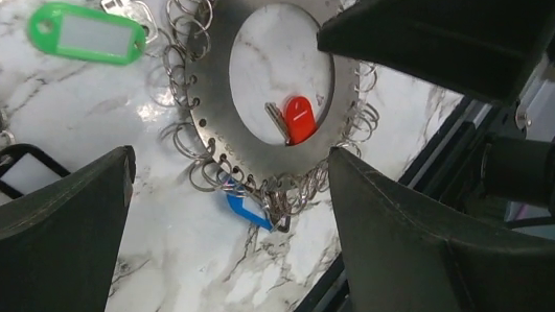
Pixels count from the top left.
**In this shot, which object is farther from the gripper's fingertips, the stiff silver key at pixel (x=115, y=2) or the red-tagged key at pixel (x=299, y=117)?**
red-tagged key

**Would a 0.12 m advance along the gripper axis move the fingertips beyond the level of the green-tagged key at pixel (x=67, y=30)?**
yes

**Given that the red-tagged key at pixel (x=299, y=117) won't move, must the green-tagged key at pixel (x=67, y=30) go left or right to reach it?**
right

